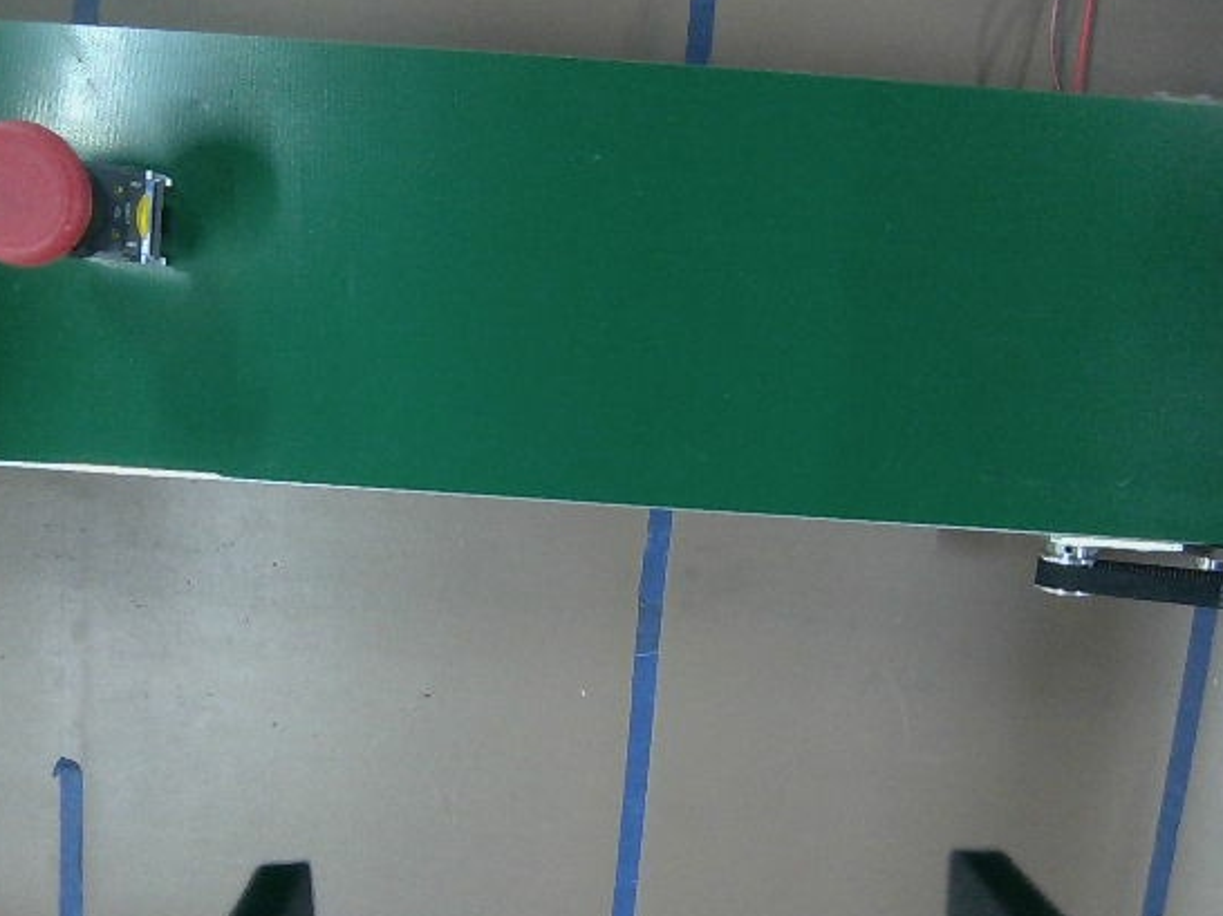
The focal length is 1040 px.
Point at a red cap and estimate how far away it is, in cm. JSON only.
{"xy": [21, 198], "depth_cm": 28.6}
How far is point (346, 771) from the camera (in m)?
0.448
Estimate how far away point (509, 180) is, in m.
0.343
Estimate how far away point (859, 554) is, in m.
0.434
